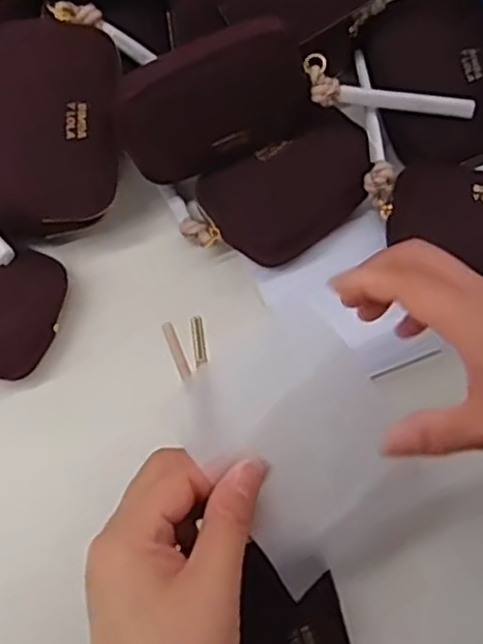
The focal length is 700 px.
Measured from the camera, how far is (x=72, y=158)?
415mm

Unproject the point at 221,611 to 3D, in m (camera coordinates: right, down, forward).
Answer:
(-0.007, 0.116, 0.295)

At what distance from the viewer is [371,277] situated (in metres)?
0.331

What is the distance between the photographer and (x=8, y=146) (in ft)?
1.358

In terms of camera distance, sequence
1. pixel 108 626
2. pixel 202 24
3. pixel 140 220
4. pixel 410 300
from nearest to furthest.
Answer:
pixel 108 626 < pixel 410 300 < pixel 202 24 < pixel 140 220

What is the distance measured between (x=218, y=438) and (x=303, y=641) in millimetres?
112

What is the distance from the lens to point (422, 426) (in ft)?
0.986

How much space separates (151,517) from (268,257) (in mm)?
196

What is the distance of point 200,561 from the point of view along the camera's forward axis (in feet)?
0.979

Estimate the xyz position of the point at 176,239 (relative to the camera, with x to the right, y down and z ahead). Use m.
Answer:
(-0.043, -0.055, 0.461)

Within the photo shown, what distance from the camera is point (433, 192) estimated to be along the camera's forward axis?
440 millimetres

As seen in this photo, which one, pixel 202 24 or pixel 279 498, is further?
pixel 202 24

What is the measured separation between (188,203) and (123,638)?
0.270 metres

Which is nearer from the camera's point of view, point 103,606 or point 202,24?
point 103,606

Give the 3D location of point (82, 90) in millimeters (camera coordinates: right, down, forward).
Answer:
(-94, -137, 410)

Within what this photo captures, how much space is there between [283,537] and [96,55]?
28.9 centimetres

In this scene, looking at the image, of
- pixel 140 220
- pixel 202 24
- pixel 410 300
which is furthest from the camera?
pixel 140 220

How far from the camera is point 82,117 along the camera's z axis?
410 mm

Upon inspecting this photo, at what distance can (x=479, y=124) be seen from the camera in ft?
1.465

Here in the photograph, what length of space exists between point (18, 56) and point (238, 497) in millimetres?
283

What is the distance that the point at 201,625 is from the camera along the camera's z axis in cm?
29.0

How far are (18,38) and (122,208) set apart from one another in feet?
0.397

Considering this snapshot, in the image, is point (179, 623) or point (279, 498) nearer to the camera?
point (179, 623)
